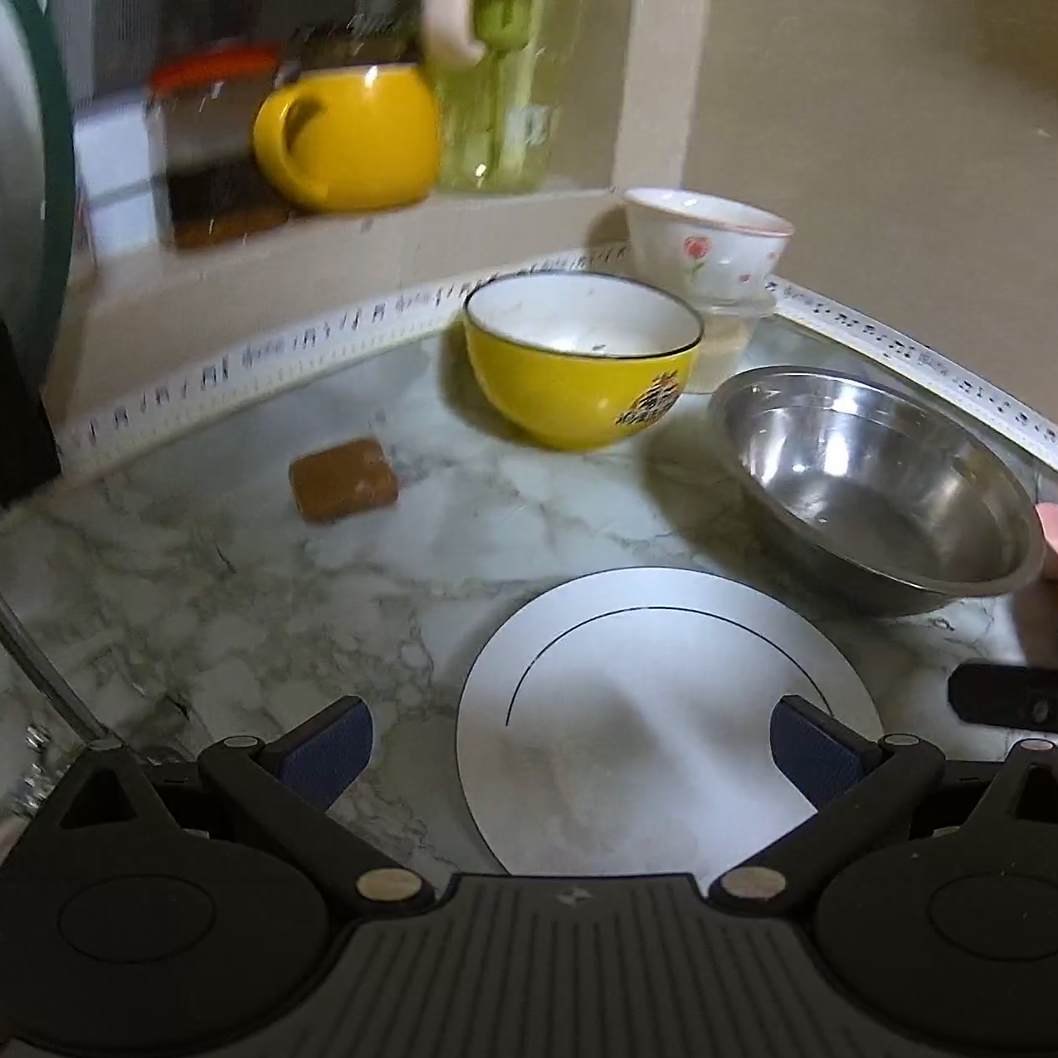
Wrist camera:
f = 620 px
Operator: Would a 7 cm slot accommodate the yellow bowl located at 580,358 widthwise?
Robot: No
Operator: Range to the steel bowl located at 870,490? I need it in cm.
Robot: 33.9 cm
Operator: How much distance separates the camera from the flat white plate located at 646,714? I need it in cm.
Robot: 22.0 cm
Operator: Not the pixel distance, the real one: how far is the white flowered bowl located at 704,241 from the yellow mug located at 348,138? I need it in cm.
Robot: 20.7 cm
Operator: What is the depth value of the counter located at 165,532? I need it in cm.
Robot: 26.4 cm
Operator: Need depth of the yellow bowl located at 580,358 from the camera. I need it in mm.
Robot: 271 mm
